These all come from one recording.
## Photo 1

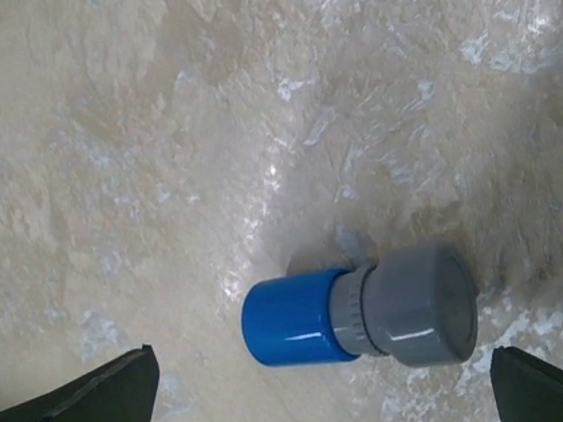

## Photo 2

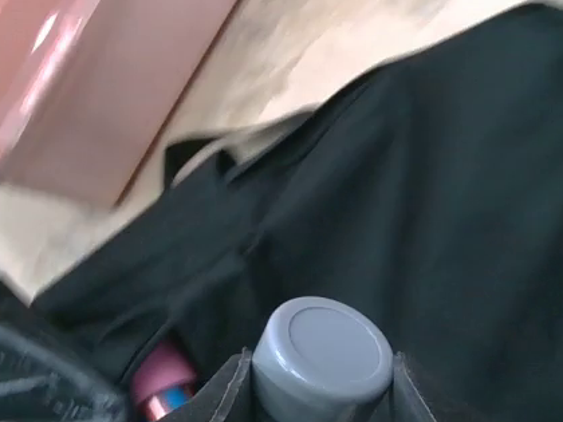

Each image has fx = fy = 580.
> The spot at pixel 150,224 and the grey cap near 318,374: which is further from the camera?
the spot at pixel 150,224
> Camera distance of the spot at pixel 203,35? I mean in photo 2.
45.6 centimeters
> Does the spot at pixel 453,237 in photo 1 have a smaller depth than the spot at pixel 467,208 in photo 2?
yes
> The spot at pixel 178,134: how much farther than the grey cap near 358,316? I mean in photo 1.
4.0 centimeters
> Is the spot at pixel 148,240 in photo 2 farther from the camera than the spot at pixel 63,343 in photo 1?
yes
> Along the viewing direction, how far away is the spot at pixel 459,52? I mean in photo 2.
26.8 centimeters
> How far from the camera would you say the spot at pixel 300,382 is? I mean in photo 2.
11.6 centimeters
